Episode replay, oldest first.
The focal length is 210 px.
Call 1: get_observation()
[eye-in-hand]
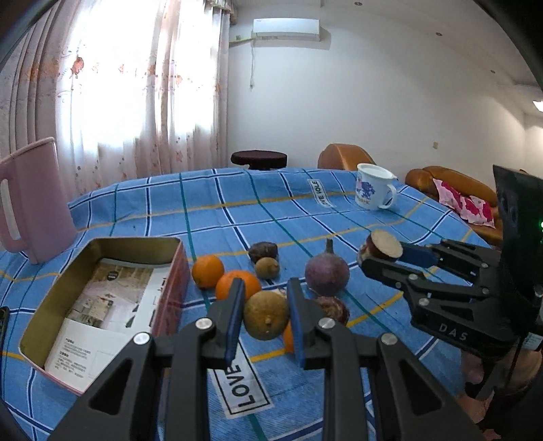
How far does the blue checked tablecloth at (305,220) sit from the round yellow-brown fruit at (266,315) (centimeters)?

About 31 centimeters

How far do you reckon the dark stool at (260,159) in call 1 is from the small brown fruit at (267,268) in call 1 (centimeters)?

About 197 centimeters

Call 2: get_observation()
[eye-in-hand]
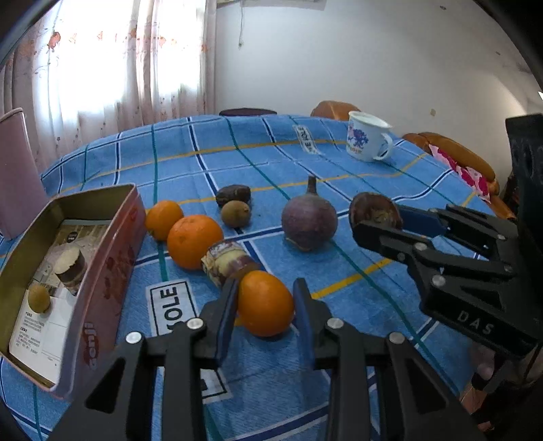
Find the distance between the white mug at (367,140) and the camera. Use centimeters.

About 38 centimeters

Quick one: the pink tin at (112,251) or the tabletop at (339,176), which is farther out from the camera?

The tabletop

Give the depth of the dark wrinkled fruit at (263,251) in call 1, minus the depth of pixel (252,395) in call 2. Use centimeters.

17 centimeters

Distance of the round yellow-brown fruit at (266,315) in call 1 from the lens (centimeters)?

About 10 centimeters

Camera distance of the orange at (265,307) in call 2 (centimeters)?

About 11 centimeters

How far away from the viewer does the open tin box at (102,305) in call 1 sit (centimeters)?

About 18 centimeters

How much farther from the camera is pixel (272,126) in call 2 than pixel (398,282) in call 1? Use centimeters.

28 centimeters

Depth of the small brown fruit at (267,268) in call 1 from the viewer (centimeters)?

About 24 centimeters

